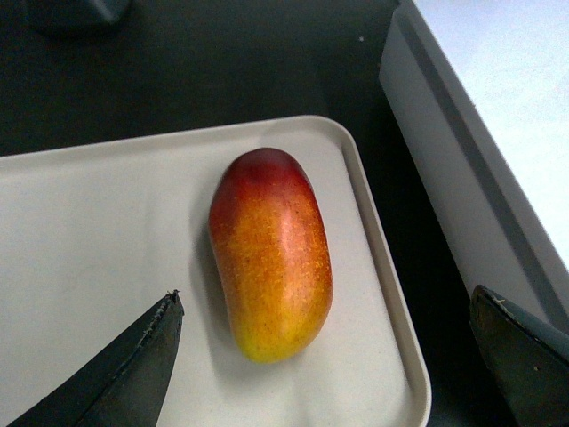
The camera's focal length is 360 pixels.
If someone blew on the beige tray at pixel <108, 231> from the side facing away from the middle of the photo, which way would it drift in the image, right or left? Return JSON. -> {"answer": "right"}
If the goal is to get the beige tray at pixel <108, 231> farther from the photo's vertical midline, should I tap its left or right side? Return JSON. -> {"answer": "right"}
